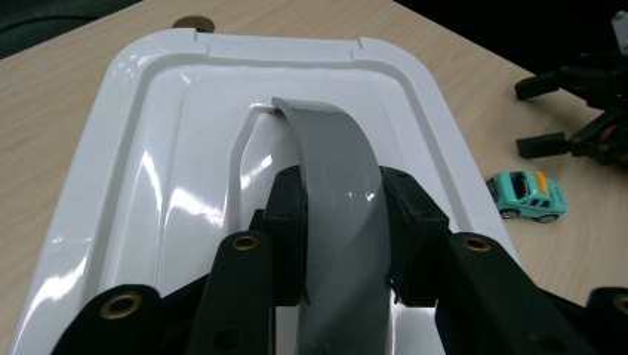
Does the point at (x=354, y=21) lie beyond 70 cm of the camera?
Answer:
No.
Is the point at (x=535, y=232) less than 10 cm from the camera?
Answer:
No.
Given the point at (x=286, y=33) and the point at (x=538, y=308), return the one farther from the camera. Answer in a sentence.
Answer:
Of the two, the point at (x=286, y=33) and the point at (x=538, y=308), the farther is the point at (x=286, y=33).
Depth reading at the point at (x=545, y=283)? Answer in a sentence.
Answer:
The camera sees the point at (x=545, y=283) at a depth of 26.5 cm.
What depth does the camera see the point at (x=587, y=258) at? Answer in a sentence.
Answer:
The point at (x=587, y=258) has a depth from the camera of 28.1 cm.
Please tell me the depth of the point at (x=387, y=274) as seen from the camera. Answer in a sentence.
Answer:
In this image, the depth of the point at (x=387, y=274) is roughly 8.8 cm.
